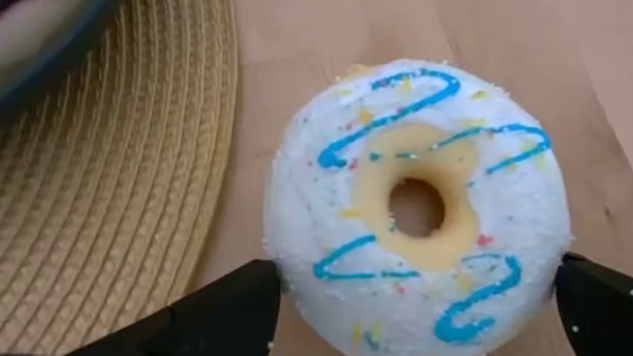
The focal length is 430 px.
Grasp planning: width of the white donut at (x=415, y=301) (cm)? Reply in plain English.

Looks like 7.1 centimeters.

